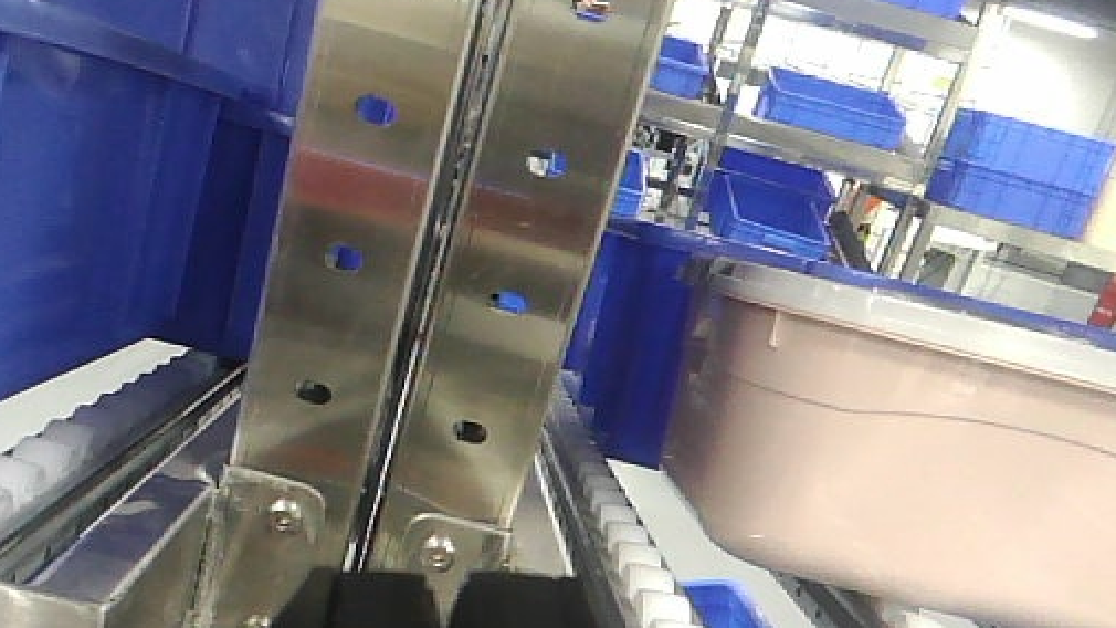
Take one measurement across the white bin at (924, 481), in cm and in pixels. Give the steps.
Actual size ≈ 14.9 cm
Opposite edges: (897, 598), (964, 314)
Size in the image = √((964 - 897)² + (598 - 314)²) = 292 px
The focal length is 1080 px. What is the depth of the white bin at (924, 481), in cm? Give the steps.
Distance = focal length · actual size / size in the image = 1080 · 14.9 / 292 = 55.1 cm
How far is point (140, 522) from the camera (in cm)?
33.6
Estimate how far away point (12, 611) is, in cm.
26.7
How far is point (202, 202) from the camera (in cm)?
69.7
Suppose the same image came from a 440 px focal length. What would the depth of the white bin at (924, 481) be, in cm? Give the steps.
Distance = focal length · actual size / size in the image = 440 · 14.9 / 292 = 22.5 cm
